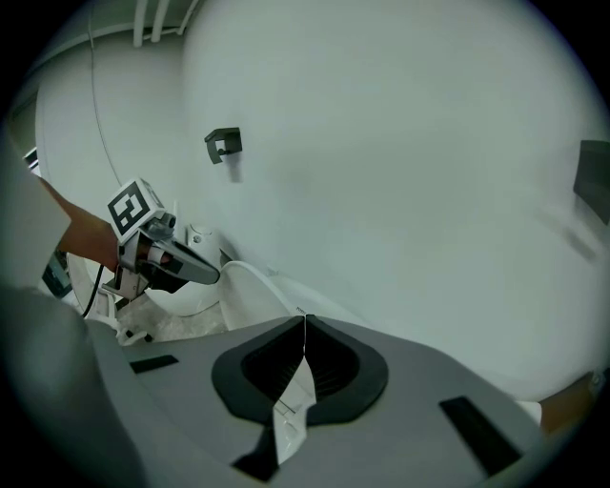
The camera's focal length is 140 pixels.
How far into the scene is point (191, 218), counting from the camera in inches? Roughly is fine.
51 inches
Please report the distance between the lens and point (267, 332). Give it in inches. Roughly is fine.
3 inches
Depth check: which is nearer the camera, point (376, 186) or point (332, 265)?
point (376, 186)
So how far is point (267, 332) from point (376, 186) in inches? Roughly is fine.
13 inches
